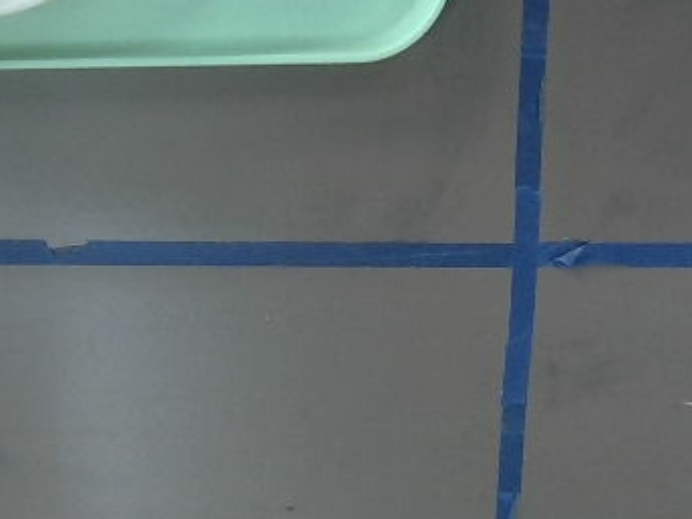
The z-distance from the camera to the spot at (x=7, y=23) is 35 cm.
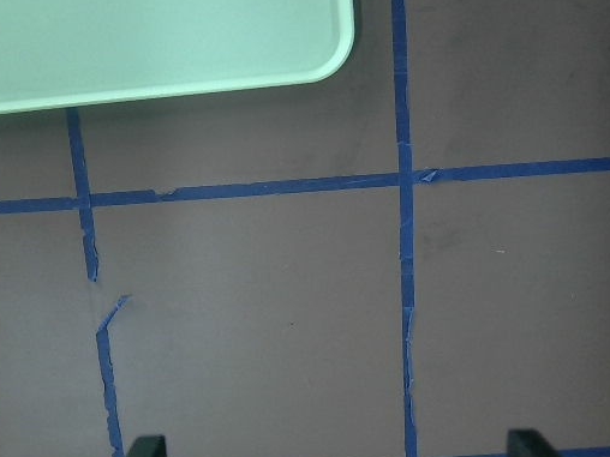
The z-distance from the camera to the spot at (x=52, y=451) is 45 cm.
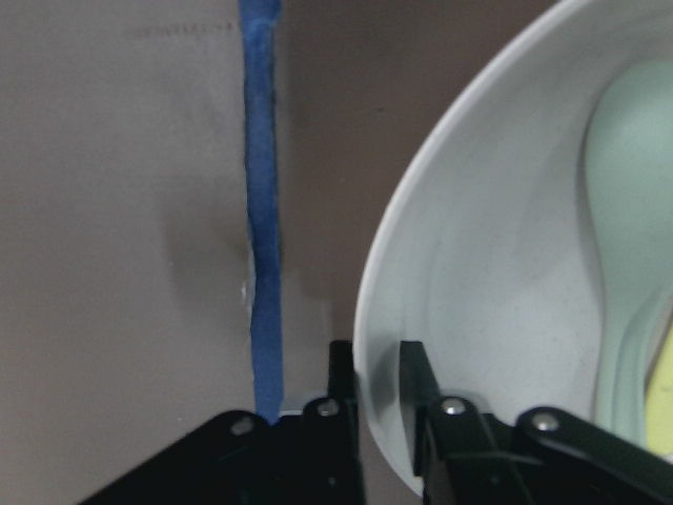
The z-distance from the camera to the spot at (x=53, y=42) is 11 cm.
